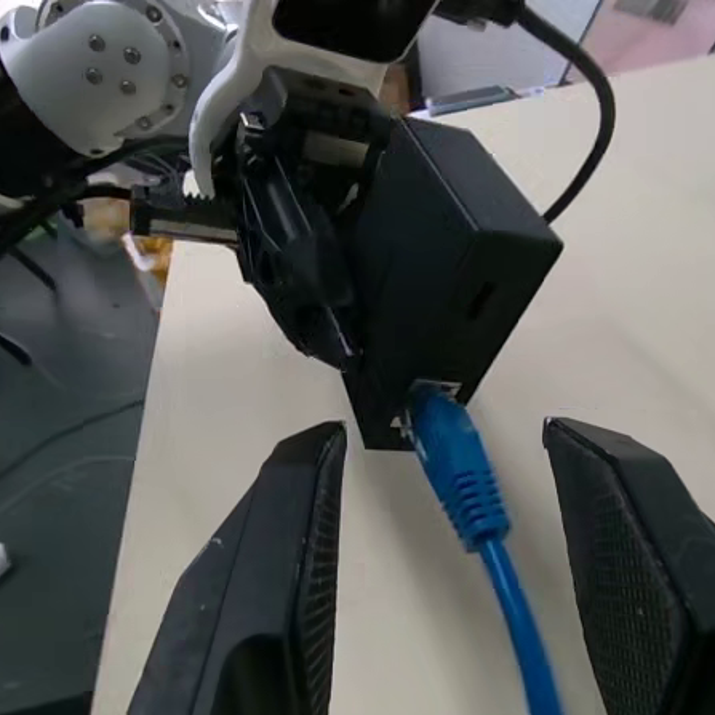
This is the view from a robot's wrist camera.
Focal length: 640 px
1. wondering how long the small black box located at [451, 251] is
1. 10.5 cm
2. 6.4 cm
2
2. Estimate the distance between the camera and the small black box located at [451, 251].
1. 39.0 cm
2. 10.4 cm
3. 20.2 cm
2
